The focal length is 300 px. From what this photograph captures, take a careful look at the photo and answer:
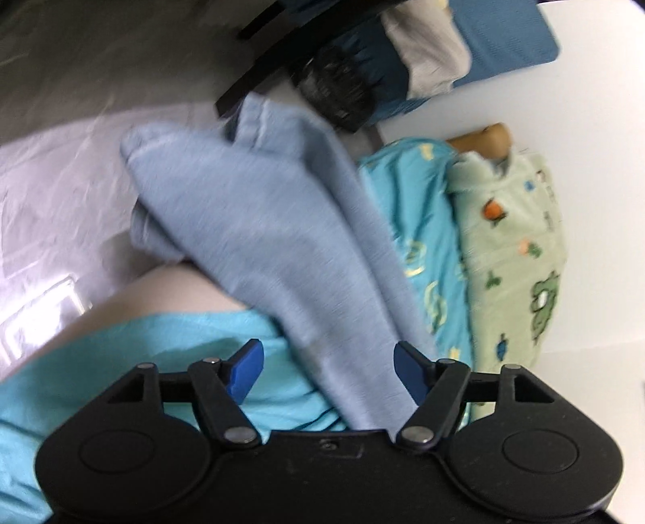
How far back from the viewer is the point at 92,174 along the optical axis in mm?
388

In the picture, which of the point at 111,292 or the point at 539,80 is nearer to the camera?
the point at 111,292

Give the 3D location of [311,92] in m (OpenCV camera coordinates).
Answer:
(-0.036, -0.374, 0.531)

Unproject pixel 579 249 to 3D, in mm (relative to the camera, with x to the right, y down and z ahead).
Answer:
(983, -104, 876)

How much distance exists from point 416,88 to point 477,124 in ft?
1.665

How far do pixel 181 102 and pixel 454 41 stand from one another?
64.0cm

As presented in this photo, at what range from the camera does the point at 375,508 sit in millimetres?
40

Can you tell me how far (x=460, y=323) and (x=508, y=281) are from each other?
149 millimetres

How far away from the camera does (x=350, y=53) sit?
23.50 inches

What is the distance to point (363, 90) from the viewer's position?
65.3 cm

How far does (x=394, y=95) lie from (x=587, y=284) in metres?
1.071

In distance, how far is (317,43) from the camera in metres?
0.431

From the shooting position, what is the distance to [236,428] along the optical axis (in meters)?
0.061

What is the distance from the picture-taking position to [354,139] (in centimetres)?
105.8

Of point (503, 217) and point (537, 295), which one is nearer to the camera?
point (503, 217)

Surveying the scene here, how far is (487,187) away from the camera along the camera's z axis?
485mm

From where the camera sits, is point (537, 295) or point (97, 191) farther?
point (537, 295)
